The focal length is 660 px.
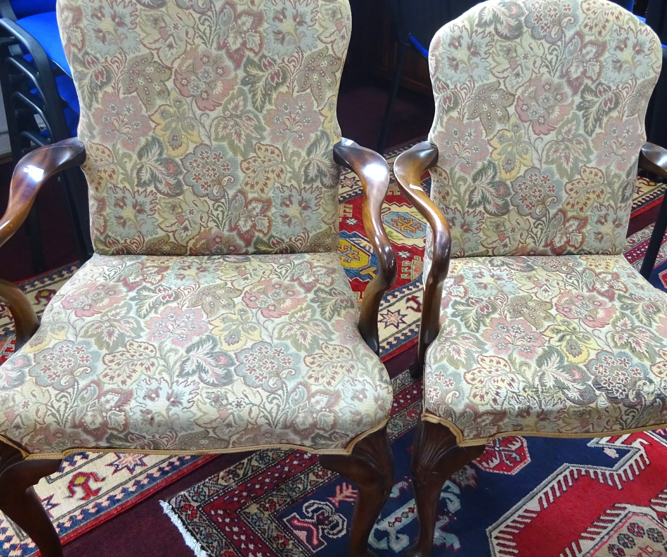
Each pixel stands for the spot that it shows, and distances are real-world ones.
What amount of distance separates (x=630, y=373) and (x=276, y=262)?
655mm

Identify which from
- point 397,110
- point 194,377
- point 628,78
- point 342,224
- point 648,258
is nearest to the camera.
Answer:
point 194,377

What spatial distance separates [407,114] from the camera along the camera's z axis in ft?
9.30

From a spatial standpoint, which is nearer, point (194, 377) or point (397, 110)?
point (194, 377)

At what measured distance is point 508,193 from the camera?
130 cm

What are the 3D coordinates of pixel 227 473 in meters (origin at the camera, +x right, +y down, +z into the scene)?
(-0.22, 0.40, 1.41)

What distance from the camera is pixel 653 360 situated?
1.07 meters

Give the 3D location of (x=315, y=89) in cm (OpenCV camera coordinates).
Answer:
(-3, -35, 122)

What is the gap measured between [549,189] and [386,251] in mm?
466

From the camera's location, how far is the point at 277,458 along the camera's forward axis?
1446 mm

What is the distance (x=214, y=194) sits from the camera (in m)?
1.27

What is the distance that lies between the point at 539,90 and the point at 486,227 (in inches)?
11.1

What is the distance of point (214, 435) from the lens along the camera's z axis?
1.00 meters

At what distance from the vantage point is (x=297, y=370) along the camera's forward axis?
1032mm

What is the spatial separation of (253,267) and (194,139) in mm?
261

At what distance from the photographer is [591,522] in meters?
1.32

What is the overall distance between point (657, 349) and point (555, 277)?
0.79 ft

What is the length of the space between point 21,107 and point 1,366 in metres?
0.93

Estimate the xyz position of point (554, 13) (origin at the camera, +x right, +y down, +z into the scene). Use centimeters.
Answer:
(41, -49, 120)

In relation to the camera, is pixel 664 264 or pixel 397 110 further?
pixel 397 110

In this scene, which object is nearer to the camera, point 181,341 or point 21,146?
point 181,341

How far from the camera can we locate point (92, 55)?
1.16m

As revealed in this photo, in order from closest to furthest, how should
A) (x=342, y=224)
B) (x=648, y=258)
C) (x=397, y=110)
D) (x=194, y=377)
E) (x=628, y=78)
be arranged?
(x=194, y=377), (x=628, y=78), (x=648, y=258), (x=342, y=224), (x=397, y=110)
